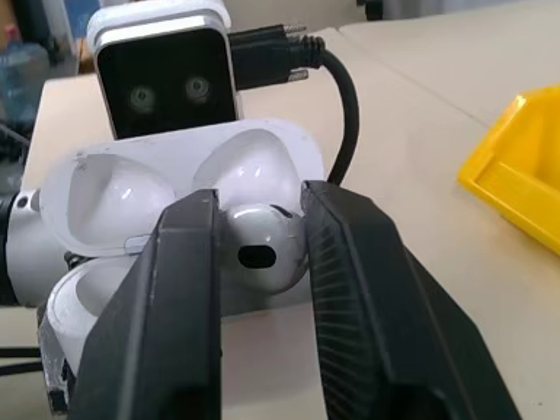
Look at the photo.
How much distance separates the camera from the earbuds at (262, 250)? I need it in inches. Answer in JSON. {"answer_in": 3.9}
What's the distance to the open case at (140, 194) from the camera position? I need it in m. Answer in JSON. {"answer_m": 0.136}
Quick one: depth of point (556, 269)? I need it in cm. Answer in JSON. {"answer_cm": 33.4}
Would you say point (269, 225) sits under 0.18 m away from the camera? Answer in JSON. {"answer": true}
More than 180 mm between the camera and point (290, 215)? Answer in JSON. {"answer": false}
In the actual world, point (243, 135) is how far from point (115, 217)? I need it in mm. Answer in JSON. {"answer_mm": 36}
